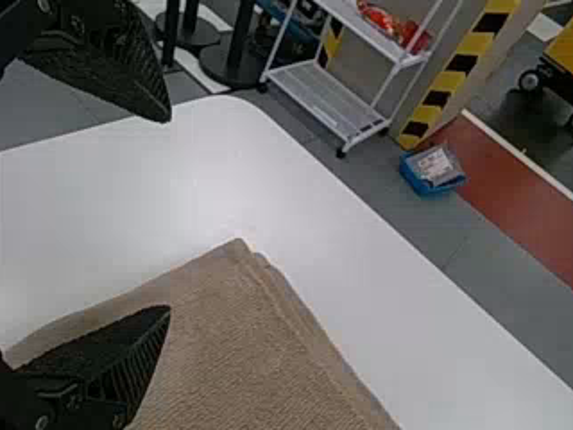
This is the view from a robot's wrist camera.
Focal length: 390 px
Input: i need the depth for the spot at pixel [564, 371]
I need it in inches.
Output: Around 53.4 in.
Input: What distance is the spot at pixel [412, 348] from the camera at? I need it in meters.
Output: Around 0.267 m.
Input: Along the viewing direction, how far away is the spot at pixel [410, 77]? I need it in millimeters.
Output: Around 1761 mm.
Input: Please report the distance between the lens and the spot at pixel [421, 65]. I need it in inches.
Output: Around 66.3 in.
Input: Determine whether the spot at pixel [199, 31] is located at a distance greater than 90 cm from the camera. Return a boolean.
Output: True
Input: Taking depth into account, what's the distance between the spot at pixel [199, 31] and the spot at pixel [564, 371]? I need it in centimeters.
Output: Around 222.0 cm.
